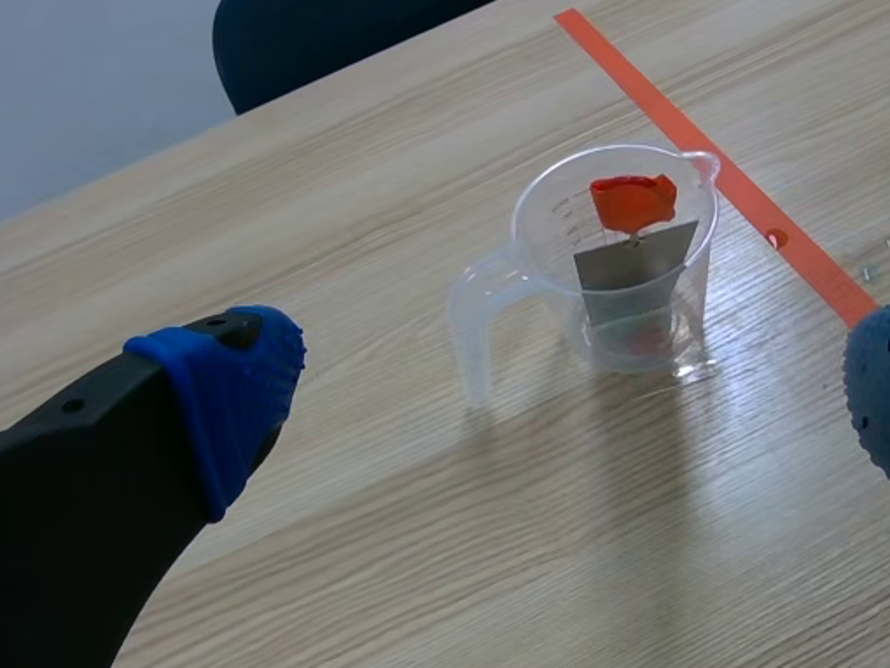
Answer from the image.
**Question:** Set the gripper width for the orange-red tag near (632, 203): how wide is it? Tell me briefly.
**Answer:** In reality, the orange-red tag near (632, 203) is 0.9 inches wide.

**Question:** I'm trying to tell which is farther from the camera, the orange-red tag near (632, 203) or the cup near (628, 326). Use a full sentence.
**Answer:** Depth comparison of the orange-red tag near (632, 203) and the cup near (628, 326): the farther is the cup.

**Question:** I need the actual distance from the cup near (628, 326) to the orange-red tag near (632, 203), not the on-screen one. Use a full sentence.
**Answer:** The estimated distance from the orange-red tag near (632, 203) to the cup near (628, 326) is 4.7 inches.

